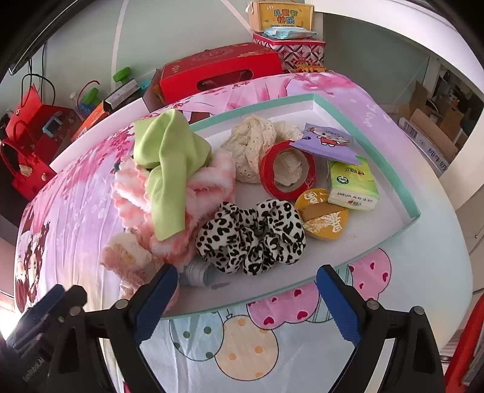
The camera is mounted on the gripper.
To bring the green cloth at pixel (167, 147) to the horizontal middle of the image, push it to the right.
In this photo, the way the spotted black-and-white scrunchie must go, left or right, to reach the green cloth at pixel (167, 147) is left.
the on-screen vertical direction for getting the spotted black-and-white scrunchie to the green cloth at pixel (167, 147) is up
